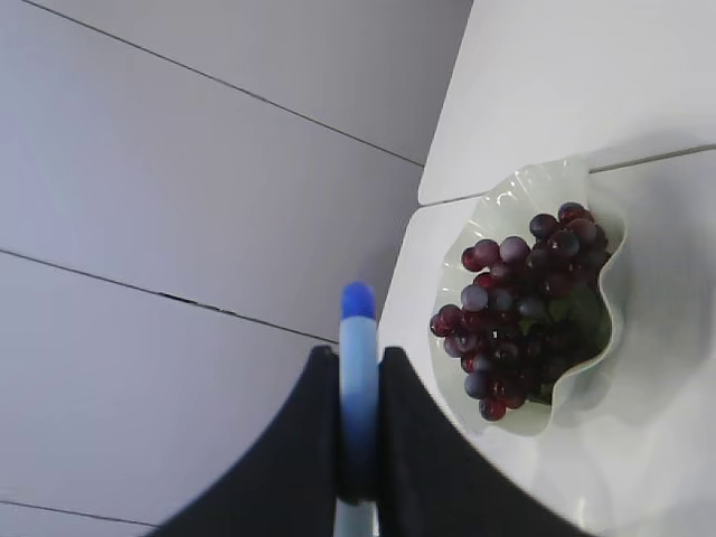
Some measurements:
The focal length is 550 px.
Between point (365, 476) and point (696, 509), the one closer to the camera is point (365, 476).
Of point (121, 220) and point (505, 462), the shallower in depth is point (505, 462).
The Euclidean distance from point (121, 220) to point (696, 509) measures 95.0 centimetres.
Looking at point (64, 363) and point (244, 495), what sits nearer the lens is point (244, 495).
Measured from the camera, point (50, 462) is 96.0 centimetres away.
The distance separating point (50, 462) and point (365, 476) is roughly 107.1 centimetres.
